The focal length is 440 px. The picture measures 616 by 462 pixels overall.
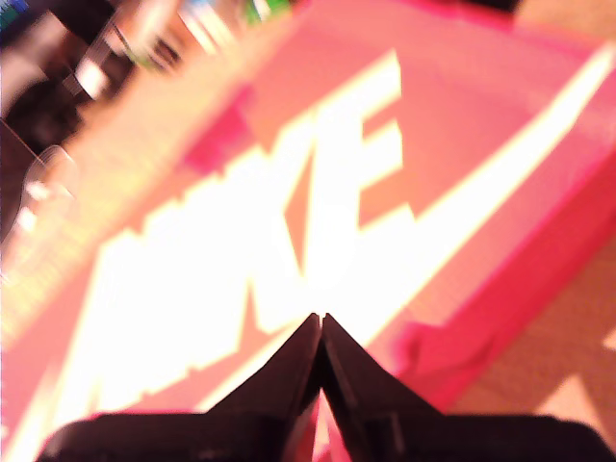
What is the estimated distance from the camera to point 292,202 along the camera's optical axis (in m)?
0.23

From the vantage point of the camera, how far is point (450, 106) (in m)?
0.20

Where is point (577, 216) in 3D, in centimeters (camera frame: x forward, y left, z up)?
(17.9, -10.7, 0.6)

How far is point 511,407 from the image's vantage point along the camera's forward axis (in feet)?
0.75

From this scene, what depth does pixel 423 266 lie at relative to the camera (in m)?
0.17

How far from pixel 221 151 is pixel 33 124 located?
650 millimetres

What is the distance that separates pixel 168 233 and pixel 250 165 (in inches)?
2.81

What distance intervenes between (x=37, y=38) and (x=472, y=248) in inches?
34.48

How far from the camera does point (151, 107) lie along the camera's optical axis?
0.63 m

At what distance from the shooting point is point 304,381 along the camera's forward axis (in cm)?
9.1

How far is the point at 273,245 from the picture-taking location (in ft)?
0.73

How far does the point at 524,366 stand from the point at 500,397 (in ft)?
0.07

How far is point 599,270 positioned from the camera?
234 mm

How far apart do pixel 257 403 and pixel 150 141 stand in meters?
0.57

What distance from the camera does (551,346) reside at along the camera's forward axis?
9.08 inches

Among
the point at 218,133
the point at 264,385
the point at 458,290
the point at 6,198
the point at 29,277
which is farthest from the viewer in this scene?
the point at 6,198

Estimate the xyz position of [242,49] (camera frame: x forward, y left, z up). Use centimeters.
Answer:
(56.4, 9.2, 23.3)

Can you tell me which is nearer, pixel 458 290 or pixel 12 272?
pixel 458 290

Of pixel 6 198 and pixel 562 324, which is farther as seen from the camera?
pixel 6 198

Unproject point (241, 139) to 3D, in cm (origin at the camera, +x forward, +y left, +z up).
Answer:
(27.4, 4.5, 5.8)

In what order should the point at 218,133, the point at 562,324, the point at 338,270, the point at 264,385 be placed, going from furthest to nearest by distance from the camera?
1. the point at 218,133
2. the point at 562,324
3. the point at 338,270
4. the point at 264,385

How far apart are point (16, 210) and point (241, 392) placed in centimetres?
80.8

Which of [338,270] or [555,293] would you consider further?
[555,293]
